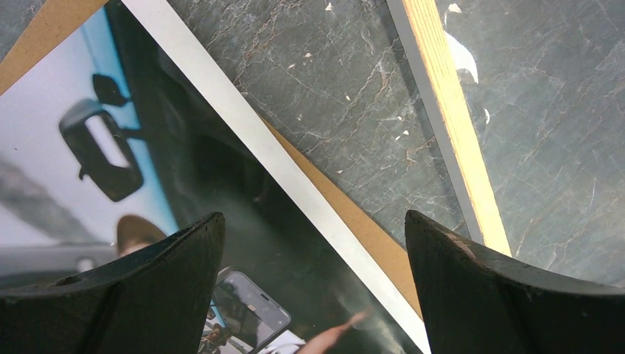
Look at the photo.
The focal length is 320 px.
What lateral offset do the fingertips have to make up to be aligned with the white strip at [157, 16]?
3 in left
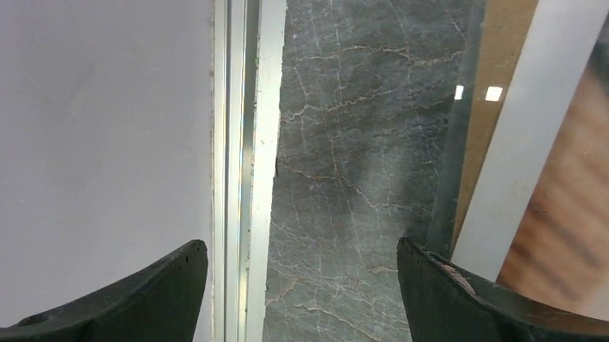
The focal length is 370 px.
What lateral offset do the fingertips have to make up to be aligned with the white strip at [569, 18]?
3 in right
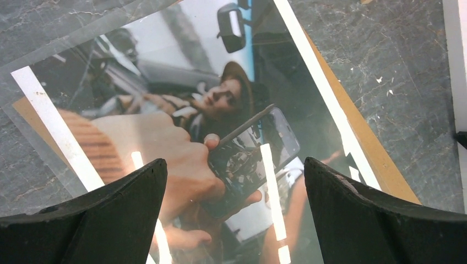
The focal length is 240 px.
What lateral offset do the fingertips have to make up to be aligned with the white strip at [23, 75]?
8 in left
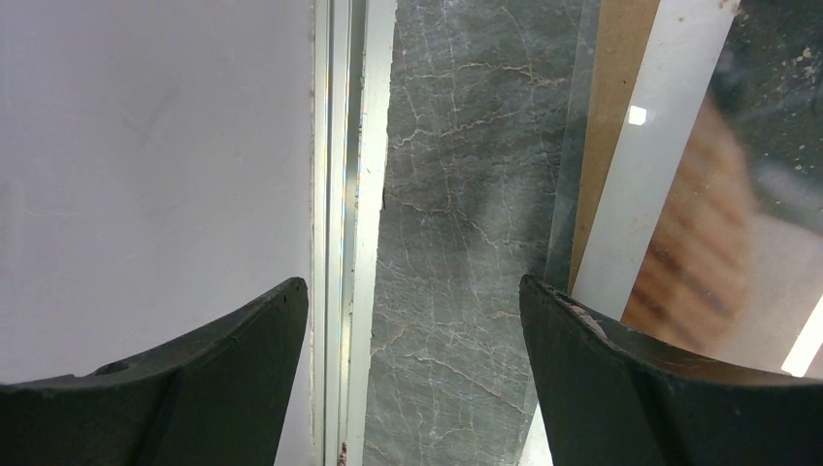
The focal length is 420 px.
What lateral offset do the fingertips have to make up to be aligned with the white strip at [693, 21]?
3 in right
